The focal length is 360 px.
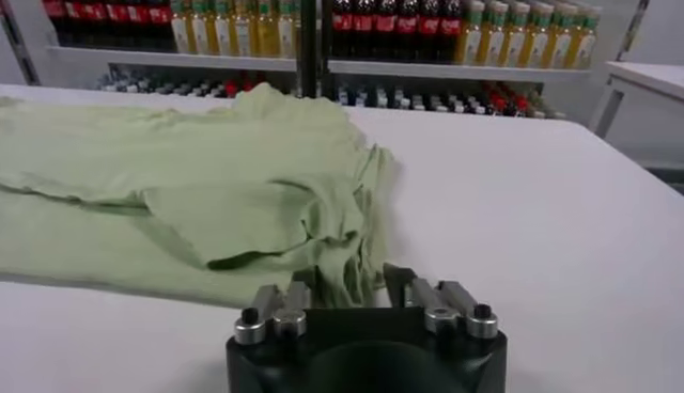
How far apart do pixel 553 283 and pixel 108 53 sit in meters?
1.47

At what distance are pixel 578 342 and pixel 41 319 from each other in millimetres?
331

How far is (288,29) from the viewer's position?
117.4cm

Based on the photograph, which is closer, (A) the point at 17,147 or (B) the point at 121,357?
(B) the point at 121,357

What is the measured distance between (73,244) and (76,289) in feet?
0.18

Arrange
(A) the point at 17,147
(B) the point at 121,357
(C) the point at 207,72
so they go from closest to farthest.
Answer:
(B) the point at 121,357 < (A) the point at 17,147 < (C) the point at 207,72

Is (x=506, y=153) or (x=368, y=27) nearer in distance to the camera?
(x=506, y=153)

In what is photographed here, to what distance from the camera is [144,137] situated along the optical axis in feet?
1.46

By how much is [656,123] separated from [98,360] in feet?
8.32

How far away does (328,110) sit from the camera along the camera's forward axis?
53.7cm

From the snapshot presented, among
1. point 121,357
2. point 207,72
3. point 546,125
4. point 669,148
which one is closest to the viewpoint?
point 121,357

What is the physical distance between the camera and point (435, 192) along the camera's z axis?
360 mm

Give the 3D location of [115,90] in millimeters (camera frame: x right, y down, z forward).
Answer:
(-852, -409, 1301)

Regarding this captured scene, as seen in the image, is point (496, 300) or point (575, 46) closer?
point (496, 300)

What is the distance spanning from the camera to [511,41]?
45.29 inches

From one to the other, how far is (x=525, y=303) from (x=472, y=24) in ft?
3.73

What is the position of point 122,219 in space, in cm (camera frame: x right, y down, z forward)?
(-19.1, 1.6, 30.0)

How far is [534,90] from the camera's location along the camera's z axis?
1473 mm

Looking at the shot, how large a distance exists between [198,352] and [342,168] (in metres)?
0.24

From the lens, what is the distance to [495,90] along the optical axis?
139.0cm

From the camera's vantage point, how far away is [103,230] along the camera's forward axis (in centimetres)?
28.9

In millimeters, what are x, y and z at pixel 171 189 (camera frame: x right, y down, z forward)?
(-163, -10, 330)

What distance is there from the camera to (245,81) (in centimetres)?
137.0
